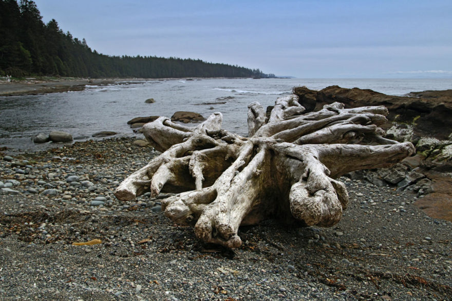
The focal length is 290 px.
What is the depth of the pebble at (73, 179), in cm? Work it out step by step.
Opposite edges: (66, 179), (79, 178)
Real size ≈ 28.0 cm
Size in pixels = √((79 − 66)² + (179 − 178)²) = 13 px
Distance = focal length × real size ÷ size in pixels = 290 × 28.0 ÷ 13 = 624.6 cm
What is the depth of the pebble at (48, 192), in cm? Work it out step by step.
Opposite edges: (41, 192), (57, 192)
Real size ≈ 28.0 cm
Size in pixels = 57 − 41 = 16 px
Distance = focal length × real size ÷ size in pixels = 290 × 28.0 ÷ 16 = 507.5 cm
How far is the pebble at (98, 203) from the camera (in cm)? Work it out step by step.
Opposite edges: (90, 203), (104, 203)
Real size ≈ 23.8 cm
Size in pixels = 104 − 90 = 14 px
Distance = focal length × real size ÷ size in pixels = 290 × 23.8 ÷ 14 = 493.0 cm
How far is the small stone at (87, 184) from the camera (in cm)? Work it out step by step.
Opposite edges: (81, 181), (93, 185)
Real size ≈ 25.1 cm
Size in pixels = √((93 − 81)² + (185 − 181)²) = 13 px
Distance = focal length × real size ÷ size in pixels = 290 × 25.1 ÷ 13 = 559.9 cm
